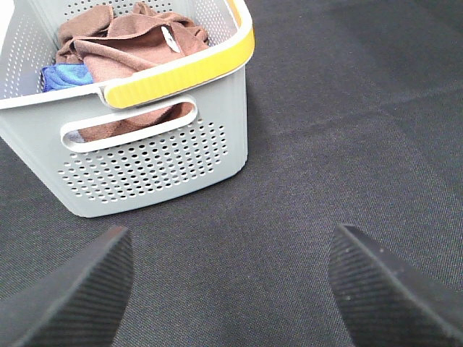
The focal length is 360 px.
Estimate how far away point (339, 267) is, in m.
0.112
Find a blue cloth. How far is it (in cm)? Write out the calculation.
Position in the image: (63, 74)
Opposite edges: (41, 79), (90, 72)
Span in the image = √((90 - 41)² + (79 - 72)²) = 49 px
Physical span ≈ 6.7 cm
Depth = focal length · physical span / span in the image = 360 · 6.7 / 49 = 49.2 cm
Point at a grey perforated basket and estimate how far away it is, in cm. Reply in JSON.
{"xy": [155, 162], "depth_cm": 37.2}
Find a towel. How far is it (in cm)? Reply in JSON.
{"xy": [137, 44], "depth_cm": 51.4}
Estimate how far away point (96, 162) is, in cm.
35.0
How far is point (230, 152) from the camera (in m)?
0.406
